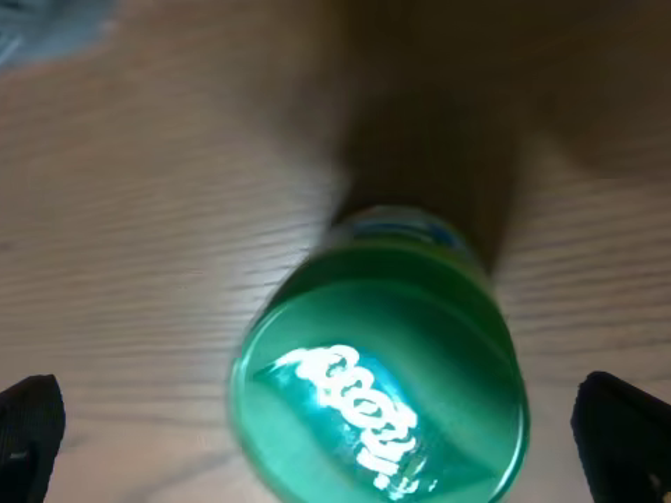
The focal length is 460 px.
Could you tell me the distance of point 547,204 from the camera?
0.514 feet

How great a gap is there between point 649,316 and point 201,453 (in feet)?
0.65

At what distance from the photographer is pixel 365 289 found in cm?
8.9

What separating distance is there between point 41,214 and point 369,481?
0.18 meters

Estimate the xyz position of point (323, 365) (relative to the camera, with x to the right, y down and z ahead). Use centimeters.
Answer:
(-0.2, 2.3, 9.3)

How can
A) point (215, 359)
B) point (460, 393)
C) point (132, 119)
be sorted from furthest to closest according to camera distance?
point (215, 359), point (132, 119), point (460, 393)

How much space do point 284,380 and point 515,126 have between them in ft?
0.37

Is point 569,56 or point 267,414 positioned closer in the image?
point 267,414

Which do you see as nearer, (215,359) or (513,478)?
(513,478)

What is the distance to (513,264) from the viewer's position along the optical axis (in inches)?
6.47

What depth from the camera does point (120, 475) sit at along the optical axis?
23.0 centimetres

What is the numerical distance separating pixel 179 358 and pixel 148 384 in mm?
24

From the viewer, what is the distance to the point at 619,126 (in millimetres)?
146

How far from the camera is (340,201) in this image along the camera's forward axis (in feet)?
0.56

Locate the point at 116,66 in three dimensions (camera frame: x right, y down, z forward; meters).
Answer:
(-0.084, -0.071, 0.171)

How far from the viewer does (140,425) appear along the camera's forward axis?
0.716 feet

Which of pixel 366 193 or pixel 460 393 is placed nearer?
pixel 460 393

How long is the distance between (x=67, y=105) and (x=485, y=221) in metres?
0.17

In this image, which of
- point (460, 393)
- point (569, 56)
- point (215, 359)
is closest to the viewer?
point (460, 393)

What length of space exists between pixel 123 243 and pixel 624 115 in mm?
193

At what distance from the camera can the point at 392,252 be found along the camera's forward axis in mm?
94

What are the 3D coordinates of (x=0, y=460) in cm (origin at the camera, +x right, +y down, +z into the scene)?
(-5.6, 3.5, 7.4)

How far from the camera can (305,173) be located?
0.17 meters
